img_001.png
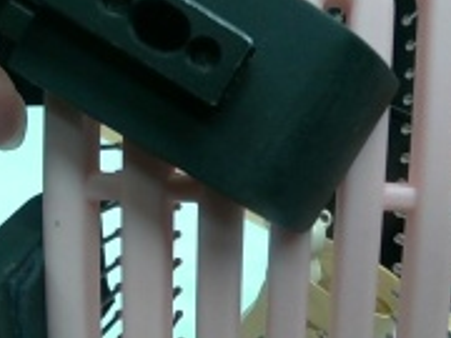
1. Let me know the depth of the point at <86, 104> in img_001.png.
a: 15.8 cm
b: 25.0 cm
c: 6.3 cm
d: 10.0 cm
c
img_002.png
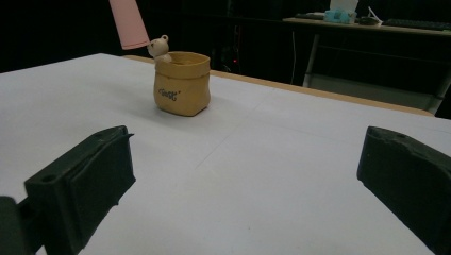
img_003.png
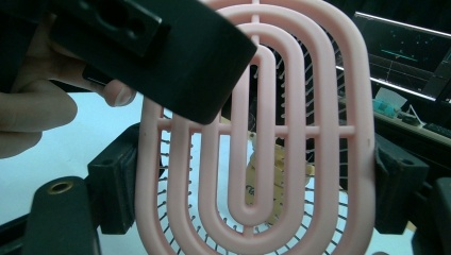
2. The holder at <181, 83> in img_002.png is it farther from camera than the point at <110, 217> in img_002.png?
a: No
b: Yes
b
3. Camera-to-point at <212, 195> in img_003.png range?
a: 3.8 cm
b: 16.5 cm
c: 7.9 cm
c
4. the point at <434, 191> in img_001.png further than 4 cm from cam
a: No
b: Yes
b
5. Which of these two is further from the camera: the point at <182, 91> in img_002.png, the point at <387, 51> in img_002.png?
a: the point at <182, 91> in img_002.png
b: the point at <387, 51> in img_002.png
b
